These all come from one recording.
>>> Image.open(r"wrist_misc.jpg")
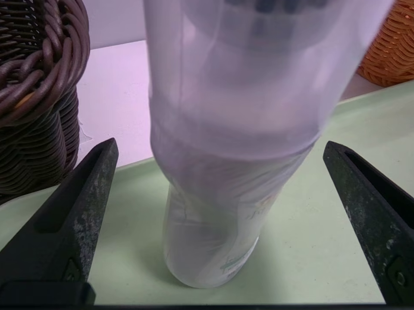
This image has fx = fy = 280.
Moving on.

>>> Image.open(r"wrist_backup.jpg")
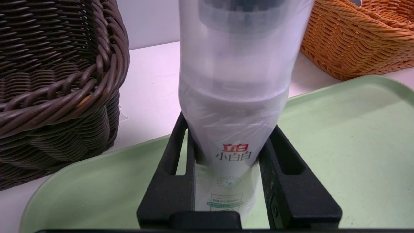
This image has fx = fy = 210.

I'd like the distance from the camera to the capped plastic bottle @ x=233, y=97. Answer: It's about 9.4 centimetres away.
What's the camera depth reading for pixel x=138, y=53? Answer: 28.8 centimetres or so.
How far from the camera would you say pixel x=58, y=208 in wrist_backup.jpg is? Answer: The camera is 15.1 centimetres from pixel x=58, y=208 in wrist_backup.jpg.
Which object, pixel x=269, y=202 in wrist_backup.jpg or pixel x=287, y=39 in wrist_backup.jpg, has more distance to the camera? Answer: That would be pixel x=269, y=202 in wrist_backup.jpg.
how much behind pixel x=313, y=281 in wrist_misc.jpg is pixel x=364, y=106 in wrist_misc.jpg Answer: Approximately 9.2 centimetres.
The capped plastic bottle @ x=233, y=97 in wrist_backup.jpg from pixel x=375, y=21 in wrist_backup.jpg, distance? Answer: I'd say 17.7 centimetres.
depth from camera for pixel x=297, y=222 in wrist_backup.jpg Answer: Roughly 8.2 centimetres.
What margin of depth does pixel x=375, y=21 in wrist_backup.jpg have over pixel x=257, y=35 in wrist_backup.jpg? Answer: The gap is 10.0 centimetres.
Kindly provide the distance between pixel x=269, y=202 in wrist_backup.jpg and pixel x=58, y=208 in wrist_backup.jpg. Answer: 14.9 centimetres or so.
